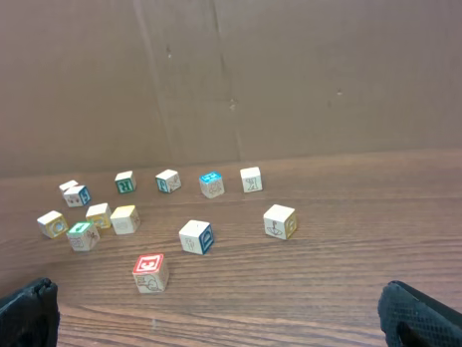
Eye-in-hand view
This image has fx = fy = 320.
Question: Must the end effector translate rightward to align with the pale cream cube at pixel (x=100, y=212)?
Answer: No

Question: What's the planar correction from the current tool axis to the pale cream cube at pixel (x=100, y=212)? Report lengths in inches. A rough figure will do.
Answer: Left: 8 inches, down: 7 inches

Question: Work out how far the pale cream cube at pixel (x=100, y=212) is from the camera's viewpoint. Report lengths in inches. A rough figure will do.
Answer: 20 inches

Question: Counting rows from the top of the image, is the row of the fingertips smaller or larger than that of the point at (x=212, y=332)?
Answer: Smaller

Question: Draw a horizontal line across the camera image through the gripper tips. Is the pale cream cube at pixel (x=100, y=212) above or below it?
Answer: Above

